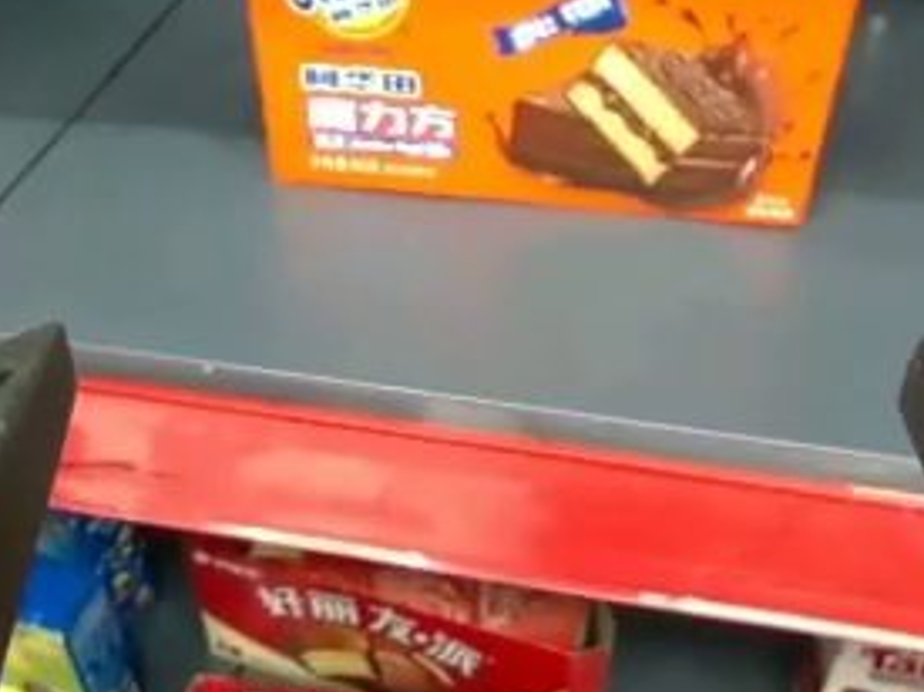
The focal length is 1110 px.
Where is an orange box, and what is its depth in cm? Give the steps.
Pixel: (552, 18)
Endpoints: (255, 20), (849, 43)
Span in pixels = √((849 − 255)² + (43 − 20)²) = 594 px
Physical span ≈ 17.7 cm
Depth = focal length × physical span ÷ span in pixels = 1110 × 17.7 ÷ 594 = 33.1 cm
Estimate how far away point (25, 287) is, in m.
0.338
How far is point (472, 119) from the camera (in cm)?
35.4
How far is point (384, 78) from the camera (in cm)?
35.0
